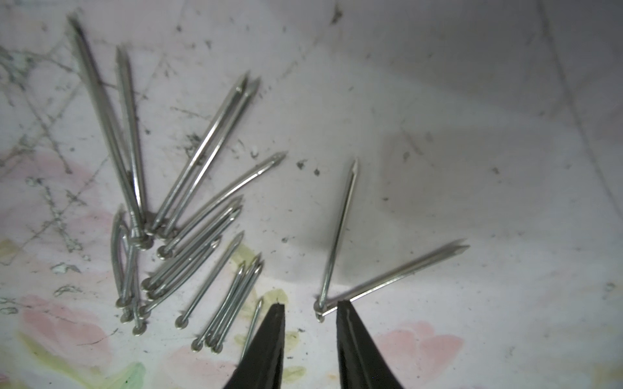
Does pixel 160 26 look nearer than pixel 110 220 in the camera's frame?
Yes

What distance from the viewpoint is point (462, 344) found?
0.12m

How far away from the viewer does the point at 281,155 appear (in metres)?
0.08

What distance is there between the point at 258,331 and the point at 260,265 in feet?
0.10

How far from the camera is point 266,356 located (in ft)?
0.22

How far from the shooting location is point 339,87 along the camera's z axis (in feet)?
0.23

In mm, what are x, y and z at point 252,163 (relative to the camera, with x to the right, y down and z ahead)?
(-21, -9, 82)

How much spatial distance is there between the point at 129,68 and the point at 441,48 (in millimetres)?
97

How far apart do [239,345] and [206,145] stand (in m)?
0.12

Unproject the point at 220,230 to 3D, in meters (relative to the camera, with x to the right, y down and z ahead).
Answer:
(-0.038, 0.016, 0.095)

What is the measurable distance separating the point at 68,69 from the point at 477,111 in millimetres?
134

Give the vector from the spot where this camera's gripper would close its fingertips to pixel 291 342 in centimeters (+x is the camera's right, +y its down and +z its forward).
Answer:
(-1.1, 3.5, 3.6)

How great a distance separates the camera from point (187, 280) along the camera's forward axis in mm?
113

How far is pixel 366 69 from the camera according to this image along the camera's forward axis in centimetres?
6.6

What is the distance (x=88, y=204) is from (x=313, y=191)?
10.1 centimetres

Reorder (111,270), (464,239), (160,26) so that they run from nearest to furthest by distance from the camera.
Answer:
1. (160,26)
2. (464,239)
3. (111,270)

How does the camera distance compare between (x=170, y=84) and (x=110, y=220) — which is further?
(x=110, y=220)

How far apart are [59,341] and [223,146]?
0.648 feet

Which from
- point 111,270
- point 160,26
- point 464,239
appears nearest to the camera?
point 160,26

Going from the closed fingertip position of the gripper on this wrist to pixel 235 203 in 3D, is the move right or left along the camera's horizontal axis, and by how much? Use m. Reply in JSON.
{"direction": "left", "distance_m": 0.031}

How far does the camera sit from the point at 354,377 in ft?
0.23

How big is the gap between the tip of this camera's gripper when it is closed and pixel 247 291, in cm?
3.6

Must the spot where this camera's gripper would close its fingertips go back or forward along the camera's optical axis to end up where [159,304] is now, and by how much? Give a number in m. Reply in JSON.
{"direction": "forward", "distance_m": 0.030}

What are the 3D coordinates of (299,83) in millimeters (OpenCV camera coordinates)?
(-3, -31, 69)

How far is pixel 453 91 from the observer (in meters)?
0.07

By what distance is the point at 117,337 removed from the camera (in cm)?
14.5
